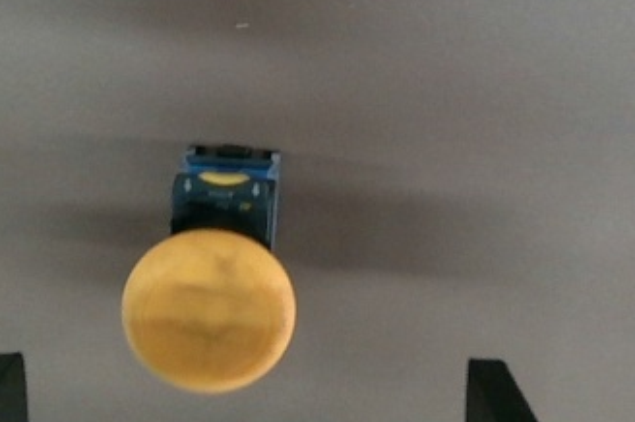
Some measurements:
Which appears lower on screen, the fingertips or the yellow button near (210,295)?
The fingertips.
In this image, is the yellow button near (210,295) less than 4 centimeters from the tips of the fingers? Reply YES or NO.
YES.
